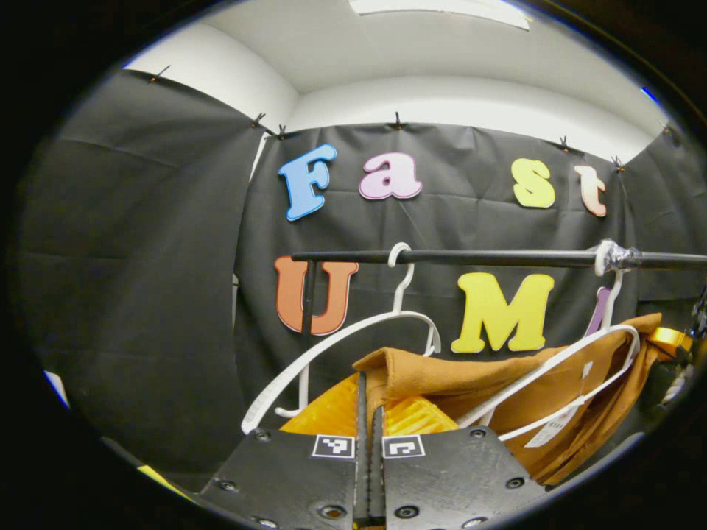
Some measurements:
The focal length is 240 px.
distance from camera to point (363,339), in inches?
26.6 in
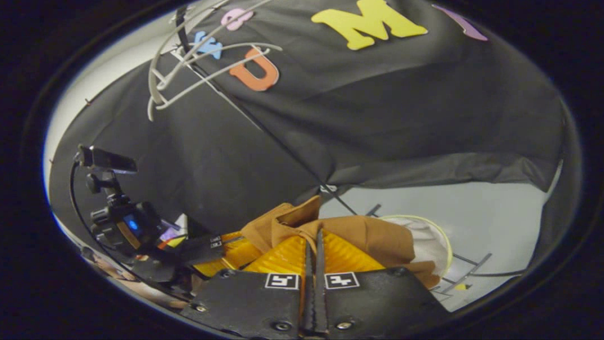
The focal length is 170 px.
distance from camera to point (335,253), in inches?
3.9 in
